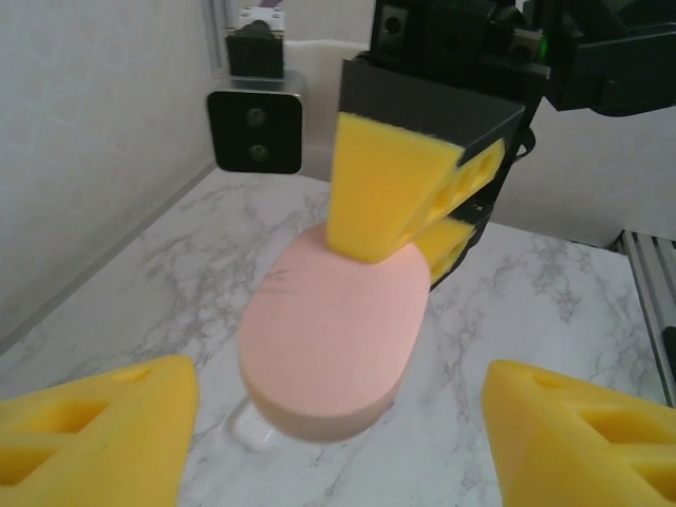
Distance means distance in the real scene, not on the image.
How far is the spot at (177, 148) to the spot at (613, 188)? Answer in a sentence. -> Measured point to point, the spot at (177, 148) and the spot at (613, 188) are 712mm apart.
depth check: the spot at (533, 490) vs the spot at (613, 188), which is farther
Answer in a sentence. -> Given the spot at (533, 490) and the spot at (613, 188), the farther one from the lens is the spot at (613, 188).
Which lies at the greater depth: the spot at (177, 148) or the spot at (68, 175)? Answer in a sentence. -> Between the spot at (177, 148) and the spot at (68, 175), the one lying at greater depth is the spot at (177, 148).
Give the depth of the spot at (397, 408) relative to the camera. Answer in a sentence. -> The distance between the lens and the spot at (397, 408) is 427mm.
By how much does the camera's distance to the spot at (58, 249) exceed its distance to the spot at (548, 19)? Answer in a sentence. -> The additional distance from the camera to the spot at (58, 249), beyond the spot at (548, 19), is 332mm.
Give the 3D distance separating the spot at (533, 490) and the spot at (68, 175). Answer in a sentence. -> The spot at (533, 490) and the spot at (68, 175) sit about 581mm from each other.
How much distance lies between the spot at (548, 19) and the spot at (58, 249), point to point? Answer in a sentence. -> The actual distance between the spot at (548, 19) and the spot at (58, 249) is close to 570mm.
